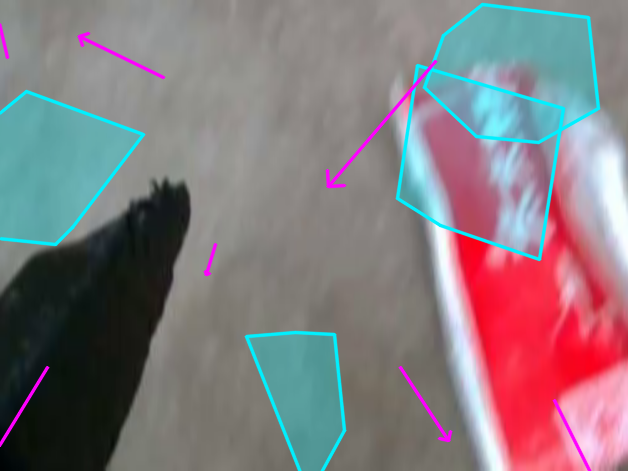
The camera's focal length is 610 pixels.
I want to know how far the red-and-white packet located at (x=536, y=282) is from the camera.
approx. 25.8 centimeters
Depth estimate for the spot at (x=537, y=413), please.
approx. 23.5 centimeters
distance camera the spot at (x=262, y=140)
approx. 31.8 centimeters
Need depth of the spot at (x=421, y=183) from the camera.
approx. 28.0 centimeters
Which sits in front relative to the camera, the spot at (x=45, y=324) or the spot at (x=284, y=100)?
the spot at (x=45, y=324)
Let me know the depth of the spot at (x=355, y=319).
approx. 27.5 centimeters
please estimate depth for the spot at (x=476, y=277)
approx. 26.2 centimeters
